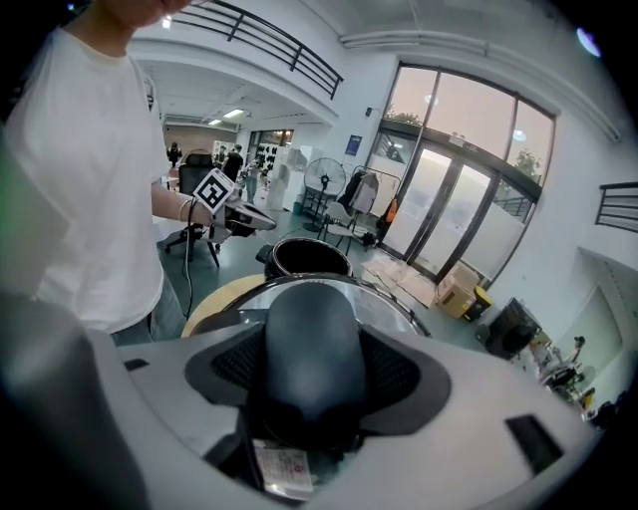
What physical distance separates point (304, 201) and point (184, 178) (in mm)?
2677

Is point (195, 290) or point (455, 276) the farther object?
point (455, 276)

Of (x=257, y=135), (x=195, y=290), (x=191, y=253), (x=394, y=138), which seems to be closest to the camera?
(x=195, y=290)

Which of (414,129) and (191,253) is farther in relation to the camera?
(414,129)

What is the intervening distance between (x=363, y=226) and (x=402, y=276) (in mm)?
1448

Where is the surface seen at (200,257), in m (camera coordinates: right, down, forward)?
(-1.354, 0.071, 1.493)

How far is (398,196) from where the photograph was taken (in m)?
2.846

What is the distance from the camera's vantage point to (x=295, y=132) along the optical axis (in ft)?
12.420

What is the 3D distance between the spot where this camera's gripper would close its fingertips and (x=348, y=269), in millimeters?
334

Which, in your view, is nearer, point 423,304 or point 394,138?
point 423,304

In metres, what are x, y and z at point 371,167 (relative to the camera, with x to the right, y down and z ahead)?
(1.239, -1.917, 3.068)

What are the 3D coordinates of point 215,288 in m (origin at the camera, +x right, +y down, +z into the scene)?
(-0.964, 0.352, 1.250)

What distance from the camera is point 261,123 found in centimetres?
458.0

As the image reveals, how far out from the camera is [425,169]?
7.716 ft

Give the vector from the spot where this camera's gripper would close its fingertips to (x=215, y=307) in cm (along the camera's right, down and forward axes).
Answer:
(-31.5, 12.5, 30.2)

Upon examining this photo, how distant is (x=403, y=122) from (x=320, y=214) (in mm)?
2802

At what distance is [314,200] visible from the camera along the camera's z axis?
3812 mm

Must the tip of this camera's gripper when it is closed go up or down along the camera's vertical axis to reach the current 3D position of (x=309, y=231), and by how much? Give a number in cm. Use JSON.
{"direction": "up", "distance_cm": 45.8}

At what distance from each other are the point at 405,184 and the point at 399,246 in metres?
1.327

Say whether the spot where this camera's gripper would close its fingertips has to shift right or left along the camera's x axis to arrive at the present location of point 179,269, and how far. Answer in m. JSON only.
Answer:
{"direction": "left", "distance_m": 1.437}

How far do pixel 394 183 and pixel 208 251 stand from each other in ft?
11.084

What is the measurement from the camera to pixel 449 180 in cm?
211.5

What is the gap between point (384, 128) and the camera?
8.476 ft

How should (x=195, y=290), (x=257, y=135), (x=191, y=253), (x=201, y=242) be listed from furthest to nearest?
(x=257, y=135) → (x=201, y=242) → (x=191, y=253) → (x=195, y=290)

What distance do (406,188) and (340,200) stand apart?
4.705ft

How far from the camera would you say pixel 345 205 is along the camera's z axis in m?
2.995

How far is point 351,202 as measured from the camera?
288.5 cm
